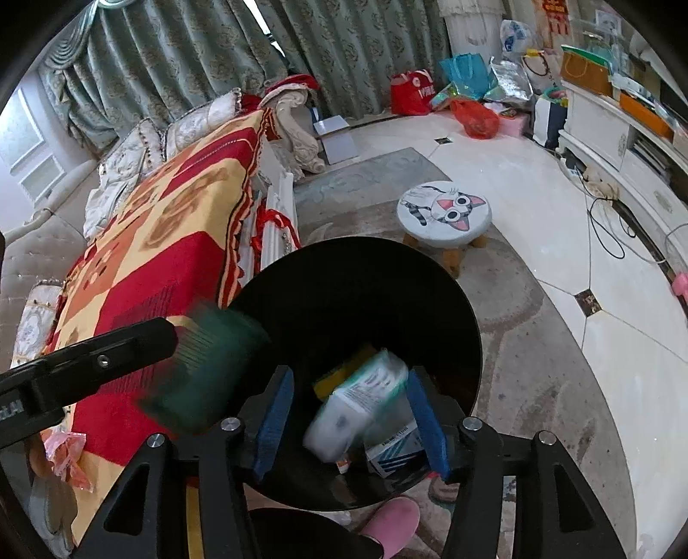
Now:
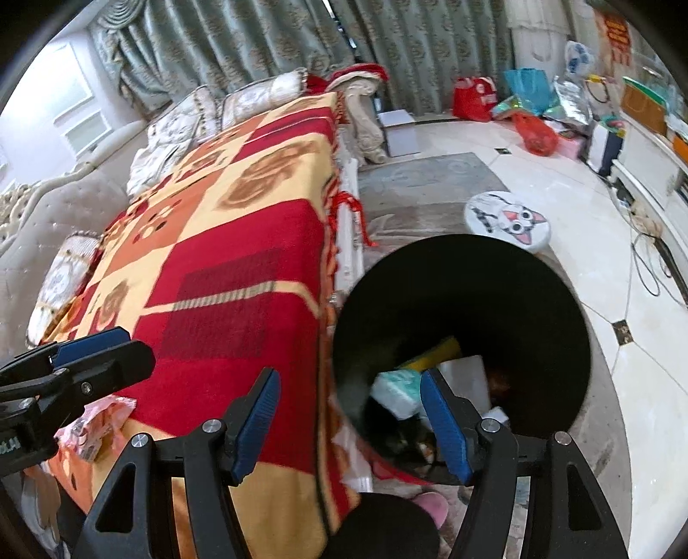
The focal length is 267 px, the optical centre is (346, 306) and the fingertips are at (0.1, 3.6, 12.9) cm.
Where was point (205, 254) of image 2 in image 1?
[128, 296]
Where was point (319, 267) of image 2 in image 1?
[217, 295]
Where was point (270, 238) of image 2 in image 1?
[171, 275]
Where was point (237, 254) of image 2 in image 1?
[147, 294]
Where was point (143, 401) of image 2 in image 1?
[91, 434]
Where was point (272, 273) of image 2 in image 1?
[167, 309]
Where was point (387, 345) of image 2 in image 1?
[300, 362]
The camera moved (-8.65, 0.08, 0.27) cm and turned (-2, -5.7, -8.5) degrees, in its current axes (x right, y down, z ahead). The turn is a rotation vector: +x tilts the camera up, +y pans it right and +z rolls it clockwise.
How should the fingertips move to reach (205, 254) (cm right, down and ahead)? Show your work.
Same point in image 1: (128, 296)
Lens distortion: too large to triangulate
Estimated depth: about 29.7 cm
Right of the camera: about -17.7 cm
Down from the camera: about -6.5 cm
Offset = (right, down, depth) - fingertips = (-17.7, -6.5, 29.7) - (0.1, 3.6, 12.9) = (-17.8, -10.1, 16.8) cm
Between the fingers? no
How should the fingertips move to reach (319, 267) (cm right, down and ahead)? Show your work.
Same point in image 1: (217, 295)
Lens distortion: too large to triangulate
Estimated depth: about 28.0 cm
Right of the camera = (x - centre x) * depth / focal length = (319 - 346) * 28.0 / 267 = -2.8 cm
Down from the camera = (y - centre y) * depth / focal length = (267 - 306) * 28.0 / 267 = -4.1 cm
Offset = (right, down, depth) - fingertips = (-2.8, -4.1, 28.0) - (0.1, 3.6, 12.9) = (-2.9, -7.7, 15.1) cm
Between the fingers? no
